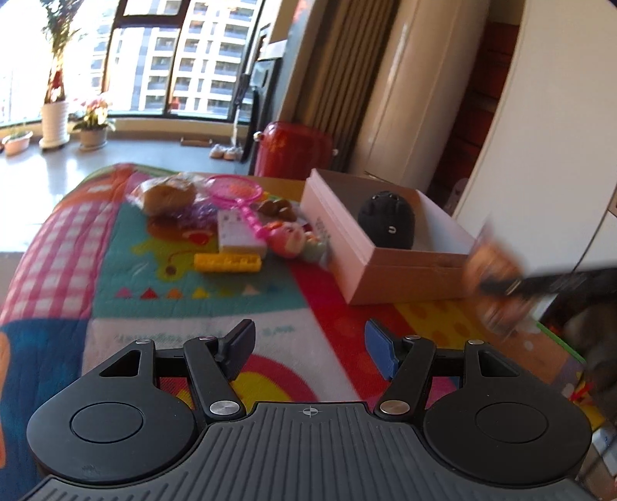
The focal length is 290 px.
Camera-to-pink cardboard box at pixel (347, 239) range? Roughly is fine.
roughly 29 cm
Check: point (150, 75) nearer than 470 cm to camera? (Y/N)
Y
